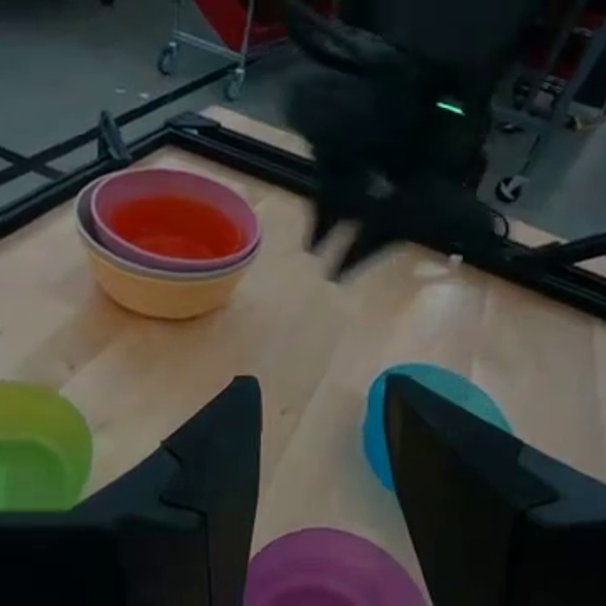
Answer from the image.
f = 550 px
Query: Determine if the end effector, advanced 50 centimetres along its pointing direction, would still be short of the orange bowl at (167, 292).
Result: No.
Query: Do you need to move left to be aligned with the orange bowl at (167, 292)?
Result: Yes.
Query: The pink bowl at (110, 191) - right of the hand or not?
Result: No.
